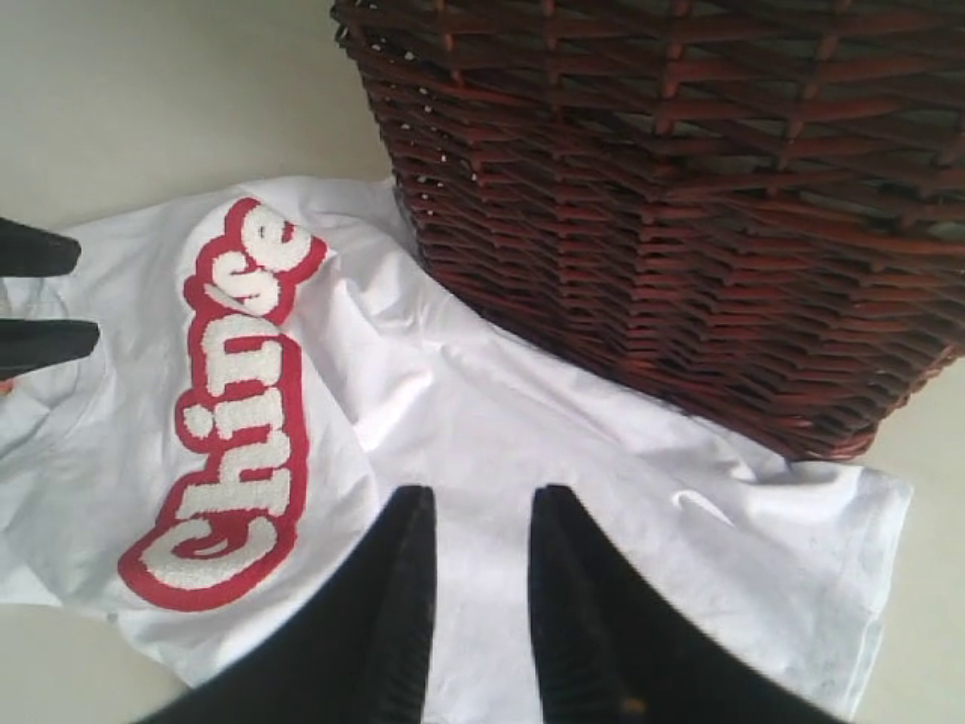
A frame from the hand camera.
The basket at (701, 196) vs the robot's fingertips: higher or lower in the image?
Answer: higher
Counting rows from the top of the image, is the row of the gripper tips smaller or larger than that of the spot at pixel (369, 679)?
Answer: smaller
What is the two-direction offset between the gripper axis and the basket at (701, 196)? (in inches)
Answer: right 3.1 inches / up 1.1 inches
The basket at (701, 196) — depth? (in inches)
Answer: 10.2 inches
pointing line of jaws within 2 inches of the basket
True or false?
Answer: false
